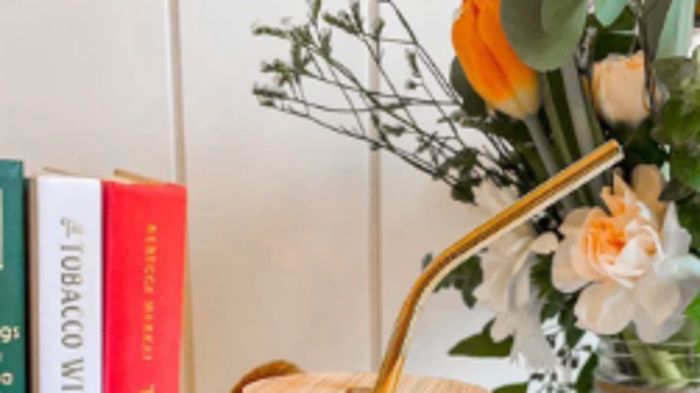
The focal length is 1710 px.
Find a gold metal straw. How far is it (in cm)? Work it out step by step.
Position in the image: (481, 241)
Opposite edges: (372, 391), (612, 140)
Span in the image = √((612 - 372)² + (391 - 140)²) = 347 px
Real span ≈ 10.7 cm
Depth = focal length · real span / span in the image = 1710 · 10.7 / 347 = 52.7 cm
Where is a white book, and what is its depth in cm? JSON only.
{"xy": [68, 388], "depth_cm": 71.1}
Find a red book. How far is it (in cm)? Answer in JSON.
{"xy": [140, 374], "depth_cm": 72.7}
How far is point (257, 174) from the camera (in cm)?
92.0
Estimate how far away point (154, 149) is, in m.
0.919
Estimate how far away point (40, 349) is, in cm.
70.5
